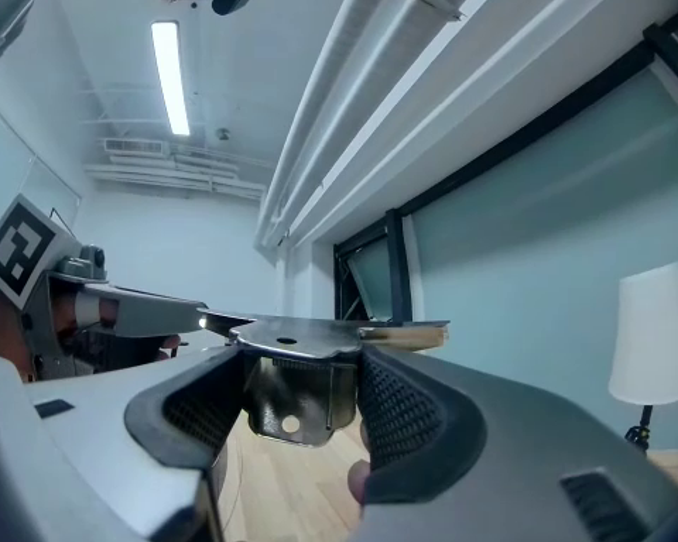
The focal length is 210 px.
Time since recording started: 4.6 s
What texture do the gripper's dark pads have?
A raised, grid-like texture
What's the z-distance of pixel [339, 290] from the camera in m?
About 2.26 meters
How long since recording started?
4.6 s
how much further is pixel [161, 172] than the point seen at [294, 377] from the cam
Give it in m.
About 1.98 meters
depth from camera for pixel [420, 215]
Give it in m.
About 1.38 meters
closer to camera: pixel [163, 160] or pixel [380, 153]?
Pixel [380, 153]
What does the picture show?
A wide-angle view of a gripper holding a shiny metal part in a white room with pipes along the ceiling.
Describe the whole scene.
A gripper with dark textured pads holds a shiny metal piece with holes in it above a light wooden surface. Another device with a black-and-white square marker is at the left, and a white lampshade stands at the right. Behind them is a white room with ceiling pipes, a lit ceiling light and a large pale blue-green panel in a dark frame.
